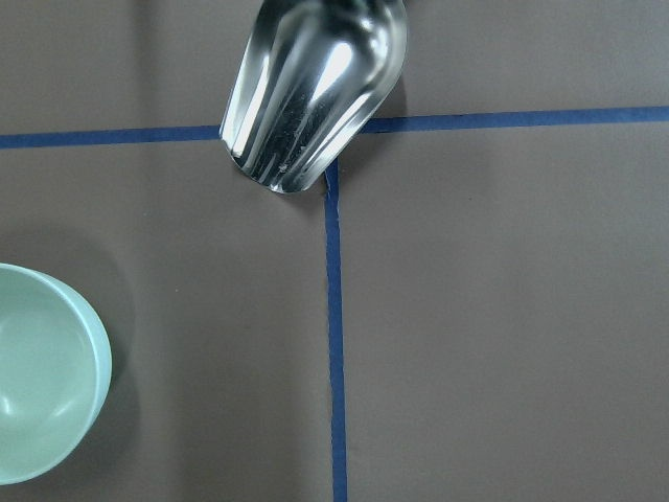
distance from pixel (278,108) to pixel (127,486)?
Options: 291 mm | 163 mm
291 mm
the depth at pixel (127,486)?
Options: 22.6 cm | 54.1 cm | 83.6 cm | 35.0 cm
35.0 cm
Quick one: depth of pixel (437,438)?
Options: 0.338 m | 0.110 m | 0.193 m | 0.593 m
0.338 m
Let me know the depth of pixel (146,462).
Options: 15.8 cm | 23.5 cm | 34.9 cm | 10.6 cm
34.9 cm
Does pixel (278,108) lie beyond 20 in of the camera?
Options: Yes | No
No
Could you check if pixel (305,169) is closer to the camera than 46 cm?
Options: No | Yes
Yes
